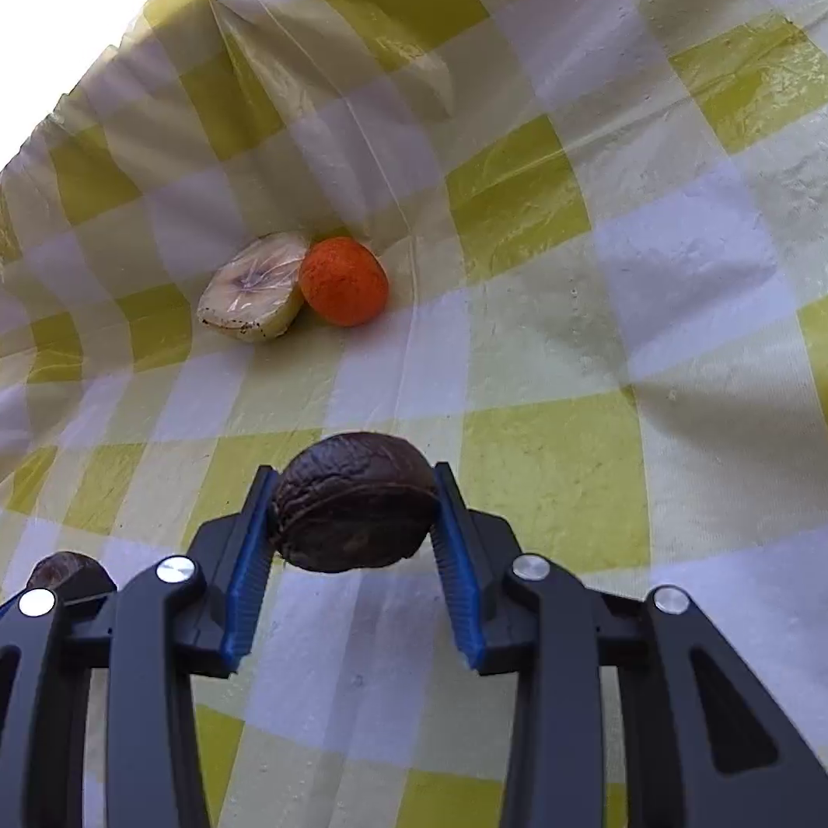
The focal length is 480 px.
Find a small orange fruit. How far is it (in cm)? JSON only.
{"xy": [344, 281], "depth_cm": 19.5}
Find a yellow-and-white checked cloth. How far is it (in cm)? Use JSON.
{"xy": [630, 285], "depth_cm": 13.3}
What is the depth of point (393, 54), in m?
0.180
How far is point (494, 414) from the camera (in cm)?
15.0
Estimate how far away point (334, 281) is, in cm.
19.5
